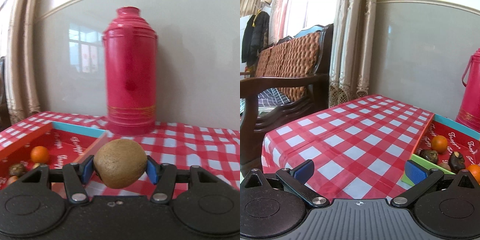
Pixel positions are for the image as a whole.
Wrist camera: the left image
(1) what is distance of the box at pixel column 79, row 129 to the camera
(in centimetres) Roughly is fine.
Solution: 30 centimetres
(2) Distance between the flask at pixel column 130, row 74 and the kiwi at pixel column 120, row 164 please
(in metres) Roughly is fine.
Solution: 0.24 metres
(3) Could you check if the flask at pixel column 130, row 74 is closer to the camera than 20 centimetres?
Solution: no
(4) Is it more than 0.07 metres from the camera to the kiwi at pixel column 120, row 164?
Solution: yes
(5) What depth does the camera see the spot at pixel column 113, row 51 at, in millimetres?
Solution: 306 millimetres
